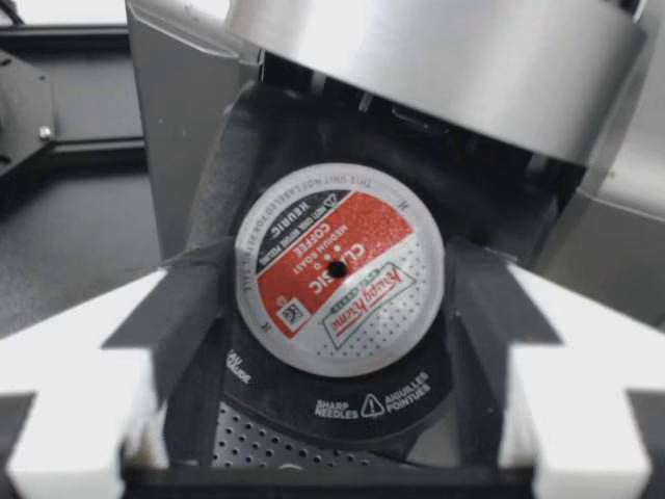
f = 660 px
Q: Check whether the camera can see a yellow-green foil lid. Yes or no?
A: no
Q: Locate any lid with one point. If it isn't there, say 'n/a'.
A: 436,62
